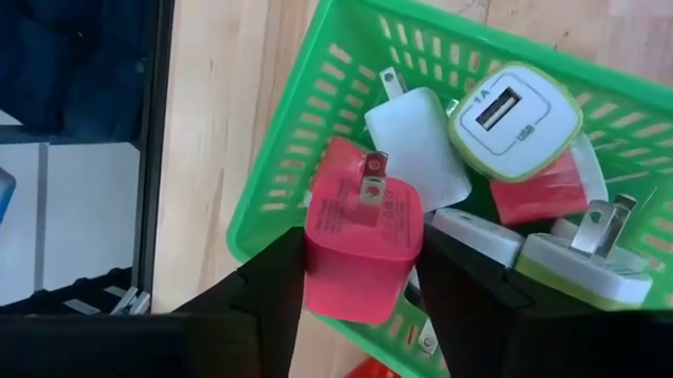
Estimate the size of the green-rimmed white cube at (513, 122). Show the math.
Real size ~ 3.2 cm
Opposite edges: (477, 86), (551, 160)
Size in pixels = sqrt((551 - 477)**2 + (160 - 86)**2) = 105 px
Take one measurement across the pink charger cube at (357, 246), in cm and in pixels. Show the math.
Real size ~ 3.0 cm
Opposite edges: (304, 237), (415, 257)
Size in pixels = sqrt((415 - 304)**2 + (257 - 237)**2) = 113 px
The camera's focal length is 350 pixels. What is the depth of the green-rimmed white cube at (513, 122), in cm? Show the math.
Depth = focal length * real size / size in pixels = 350 * 3.2 / 105 = 10.7 cm
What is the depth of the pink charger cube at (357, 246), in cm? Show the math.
Depth = focal length * real size / size in pixels = 350 * 3.0 / 113 = 9.3 cm
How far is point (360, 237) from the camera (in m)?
0.095
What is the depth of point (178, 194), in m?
0.228
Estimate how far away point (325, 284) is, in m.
0.103
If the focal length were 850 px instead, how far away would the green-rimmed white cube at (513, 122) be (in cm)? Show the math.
Depth = focal length * real size / size in pixels = 850 * 3.2 / 105 = 25.9 cm
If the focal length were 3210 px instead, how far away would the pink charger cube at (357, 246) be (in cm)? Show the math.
Depth = focal length * real size / size in pixels = 3210 * 3.0 / 113 = 85.2 cm
